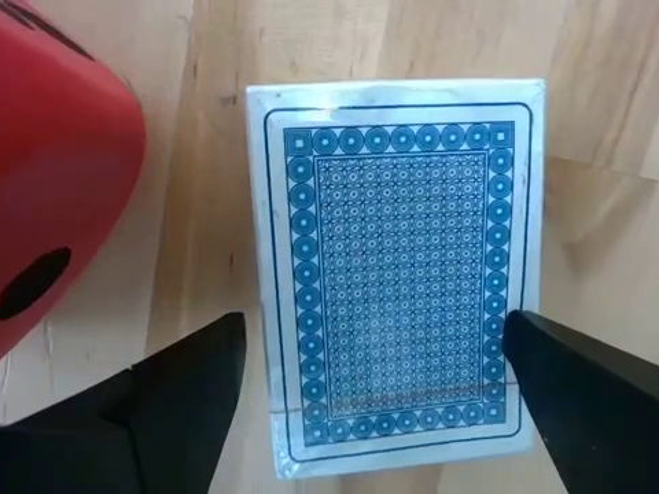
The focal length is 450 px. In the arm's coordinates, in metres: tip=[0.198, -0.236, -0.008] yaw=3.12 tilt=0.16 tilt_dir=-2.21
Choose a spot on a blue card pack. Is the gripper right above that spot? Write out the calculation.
Blue card pack: pixel (396, 268)
Spot straight below the gripper: (384, 328)
Offset right in the image ≈ 0.001 m
Offset up in the image ≈ 0.018 m
Image right, in the arm's axes = (cos(yaw), sin(yaw)) = (cos(3.12), sin(3.12)) = (-1.000, 0.022)
Image up, in the arm's axes = (-sin(yaw), cos(yaw)) = (-0.022, -1.000)
Move = offset right * image right + offset up * image up = 0.001 * (-1.000, 0.022) + 0.018 * (-0.022, -1.000) = (-0.001, -0.018) m
New position = tip + move = (0.198, -0.236) + (-0.001, -0.018) = (0.197, -0.254) m
Length of the move = sqrt((-0.001)^2 + (-0.018)^2) = 0.018 m
Lined up (within 0.02 m)? 0.018 < 0.02, so yes
